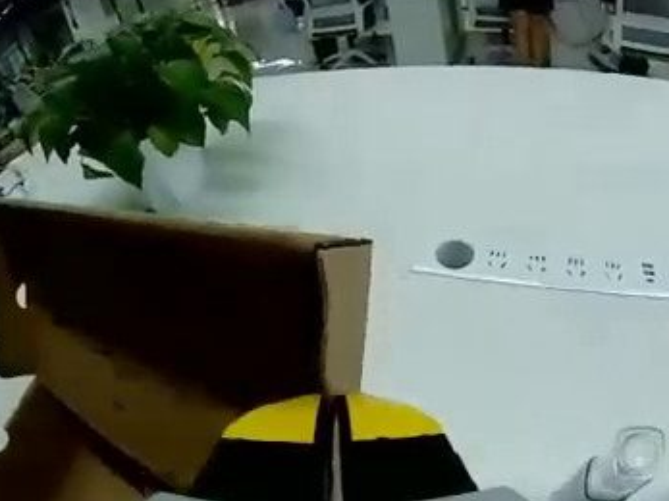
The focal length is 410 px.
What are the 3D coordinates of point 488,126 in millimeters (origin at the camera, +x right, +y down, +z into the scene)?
(244, -193, 585)

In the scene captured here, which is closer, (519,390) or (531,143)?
(519,390)

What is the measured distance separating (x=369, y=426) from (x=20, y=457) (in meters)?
0.356

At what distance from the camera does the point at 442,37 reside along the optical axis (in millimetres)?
2575

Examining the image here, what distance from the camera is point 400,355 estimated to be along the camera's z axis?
33.8 centimetres

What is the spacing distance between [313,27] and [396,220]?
3067mm

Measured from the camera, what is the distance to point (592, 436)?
23.6cm

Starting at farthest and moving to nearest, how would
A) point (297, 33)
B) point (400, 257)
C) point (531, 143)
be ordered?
point (297, 33) > point (531, 143) > point (400, 257)

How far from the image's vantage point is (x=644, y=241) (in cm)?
34.7

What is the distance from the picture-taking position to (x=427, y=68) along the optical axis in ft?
2.715

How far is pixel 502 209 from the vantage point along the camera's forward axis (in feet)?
1.446

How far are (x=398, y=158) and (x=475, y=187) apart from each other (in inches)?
5.27

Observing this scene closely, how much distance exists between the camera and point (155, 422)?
0.666ft

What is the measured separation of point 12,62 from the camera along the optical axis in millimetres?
4152

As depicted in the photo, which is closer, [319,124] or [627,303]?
[627,303]

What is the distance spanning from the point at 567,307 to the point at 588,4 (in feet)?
8.597

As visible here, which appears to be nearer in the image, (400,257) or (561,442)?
(561,442)

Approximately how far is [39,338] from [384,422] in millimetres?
295

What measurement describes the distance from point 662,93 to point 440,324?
69.1cm

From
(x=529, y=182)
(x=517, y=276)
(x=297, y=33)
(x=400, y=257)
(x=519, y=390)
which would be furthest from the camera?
(x=297, y=33)

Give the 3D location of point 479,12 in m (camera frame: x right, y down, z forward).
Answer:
(1.038, -1.669, 2.388)

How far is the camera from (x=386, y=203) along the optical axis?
49.6 centimetres

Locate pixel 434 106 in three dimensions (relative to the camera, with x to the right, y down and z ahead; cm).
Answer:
(17.8, -25.1, 66.9)
